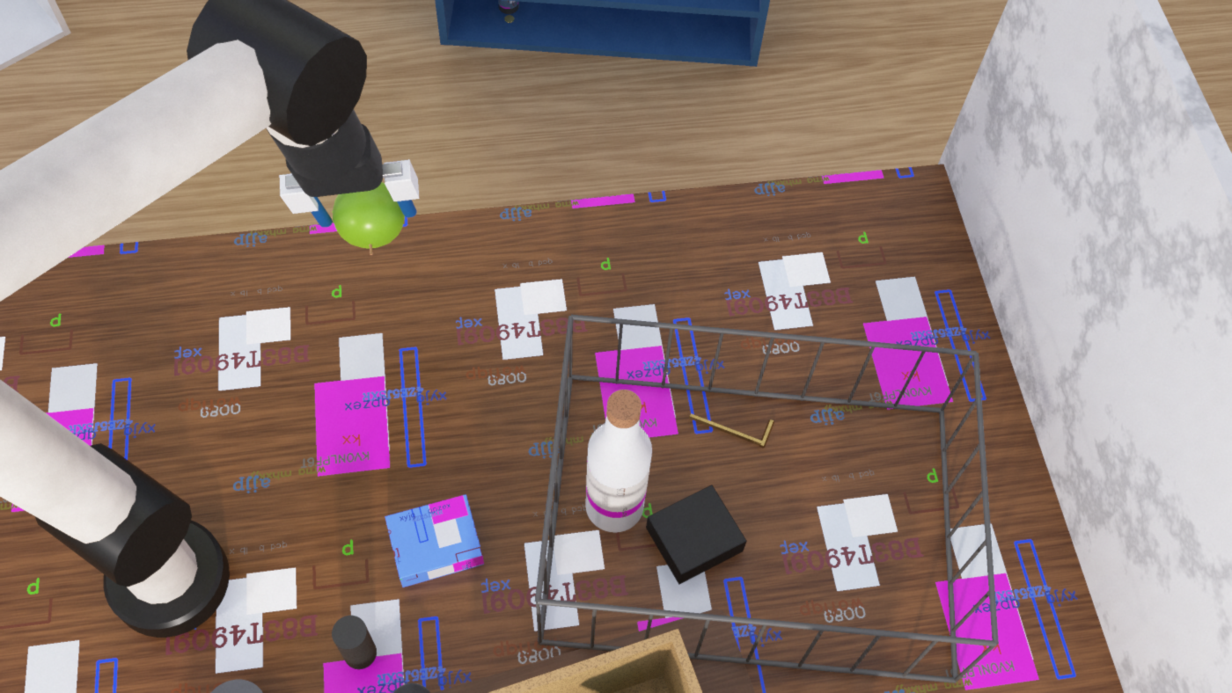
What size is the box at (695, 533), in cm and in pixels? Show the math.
Physical span ≈ 8.1 cm
Edges: (660, 552), (731, 515)
Span in pixels = sqrt((731 - 660)^2 + (552 - 515)^2) = 80 px
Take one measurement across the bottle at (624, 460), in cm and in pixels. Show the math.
Physical span ≈ 5.7 cm
Edges: (588, 458), (649, 462)
Span in pixels = sqrt((649 - 588)^2 + (462 - 458)^2) = 61 px
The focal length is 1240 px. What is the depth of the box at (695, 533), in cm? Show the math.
Depth = focal length * physical span / span in pixels = 1240 * 8.1 / 80 = 125.5 cm
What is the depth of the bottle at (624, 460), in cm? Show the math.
Depth = focal length * physical span / span in pixels = 1240 * 5.7 / 61 = 115.9 cm
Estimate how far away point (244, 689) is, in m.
1.154
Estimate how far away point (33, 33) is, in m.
2.543
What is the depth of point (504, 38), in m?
2.580
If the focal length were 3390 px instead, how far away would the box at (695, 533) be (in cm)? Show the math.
Depth = focal length * physical span / span in pixels = 3390 * 8.1 / 80 = 343.2 cm
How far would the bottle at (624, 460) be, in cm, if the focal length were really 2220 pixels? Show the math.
Depth = focal length * physical span / span in pixels = 2220 * 5.7 / 61 = 207.4 cm
